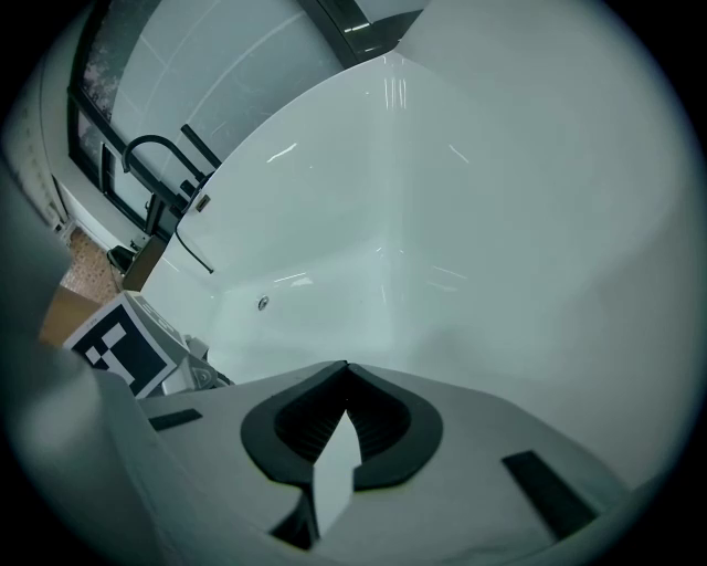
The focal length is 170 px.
The z-distance from the camera to the point at x=230, y=200 is 419 millimeters.
The z-distance from the camera to the point at x=377, y=311 is 418 millimeters.
The z-distance from the camera to the point at x=309, y=321 is 500 millimeters.
The z-distance from the camera to the point at x=286, y=301 is 584 millimeters.
The z-distance from the camera to the point at x=400, y=133 is 252 millimeters.
The z-distance from the camera to the point at x=442, y=212 is 326 millimeters.
The distance between the camera and the point at x=452, y=297 comes out to 328 millimeters.
As the crow flies, the point at x=286, y=301 to the point at x=452, y=297 is 523 millimeters.
